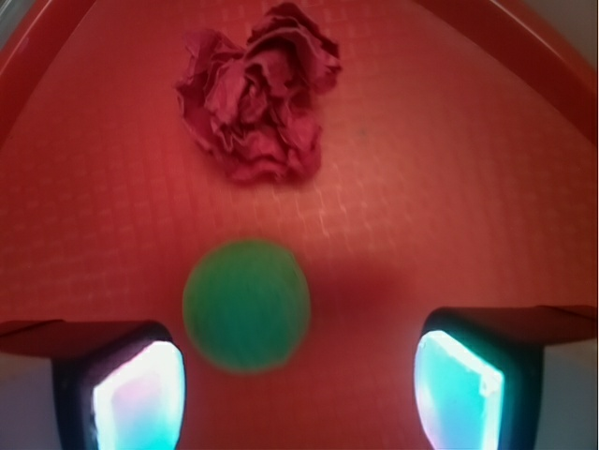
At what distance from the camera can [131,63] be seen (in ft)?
0.41

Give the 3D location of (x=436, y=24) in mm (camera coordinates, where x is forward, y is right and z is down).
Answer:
(121, 63, -85)

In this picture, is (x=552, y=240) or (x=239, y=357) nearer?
(x=239, y=357)

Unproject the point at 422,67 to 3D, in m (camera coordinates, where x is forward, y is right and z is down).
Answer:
(0.122, 0.056, -0.066)

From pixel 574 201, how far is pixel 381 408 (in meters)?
0.12

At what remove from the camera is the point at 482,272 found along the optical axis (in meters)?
0.12

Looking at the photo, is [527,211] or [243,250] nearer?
[243,250]

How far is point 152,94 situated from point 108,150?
1.16 inches

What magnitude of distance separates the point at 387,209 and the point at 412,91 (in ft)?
0.16

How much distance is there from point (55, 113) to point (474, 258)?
187 mm

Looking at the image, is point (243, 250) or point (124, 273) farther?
point (124, 273)

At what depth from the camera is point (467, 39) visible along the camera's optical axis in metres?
0.12

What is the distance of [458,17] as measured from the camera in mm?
118

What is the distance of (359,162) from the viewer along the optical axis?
0.12 metres

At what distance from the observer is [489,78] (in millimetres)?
122

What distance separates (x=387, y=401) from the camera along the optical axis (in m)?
0.12

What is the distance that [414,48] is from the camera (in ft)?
0.40

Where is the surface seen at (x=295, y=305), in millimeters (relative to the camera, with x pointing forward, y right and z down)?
(92, 3, 22)

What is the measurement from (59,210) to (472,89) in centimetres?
18.0

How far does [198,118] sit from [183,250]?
0.06 m

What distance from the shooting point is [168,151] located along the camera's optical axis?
12.4cm
